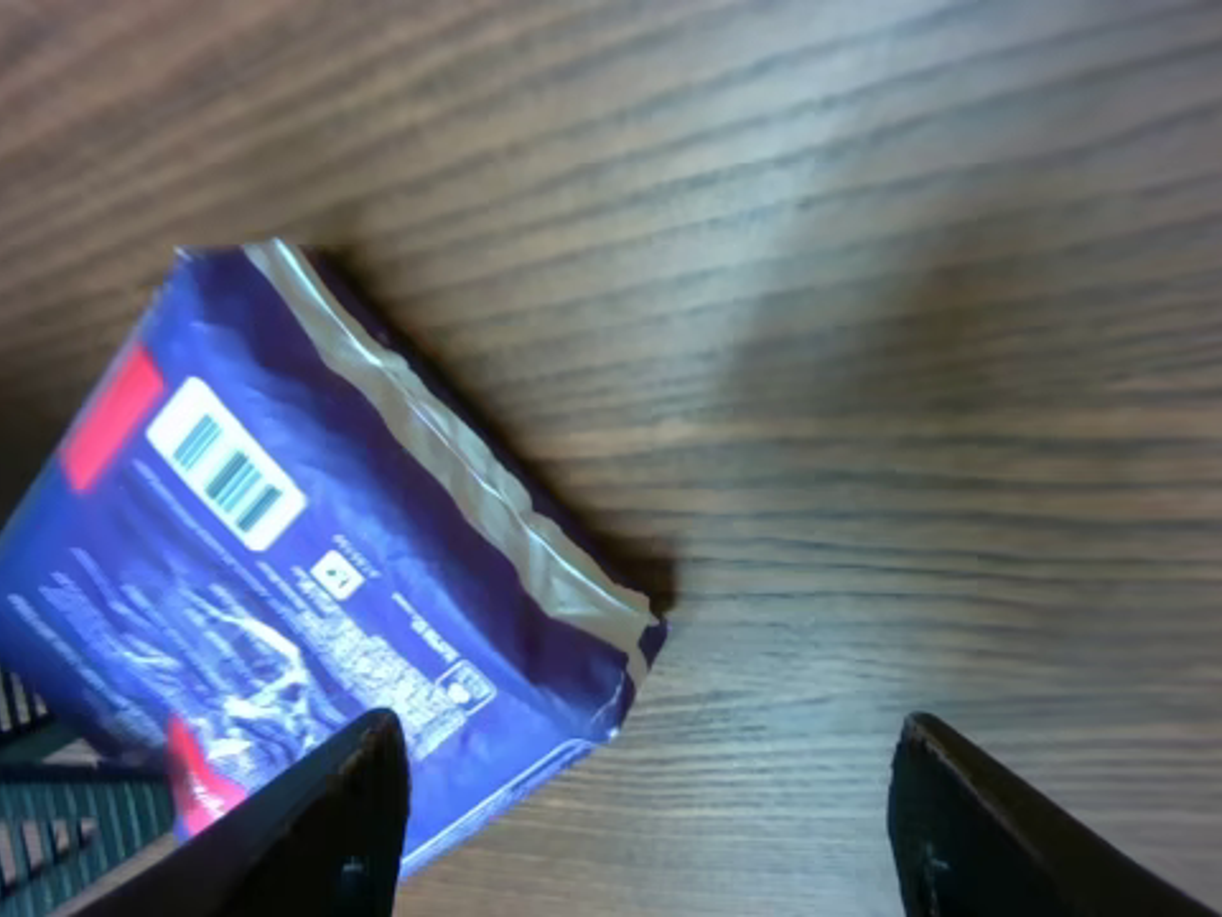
[INFO] length (the barcode located at (x=202, y=436)): 32 mm
[INFO] camera depth of the glossy crinkled plastic packet: 164 mm
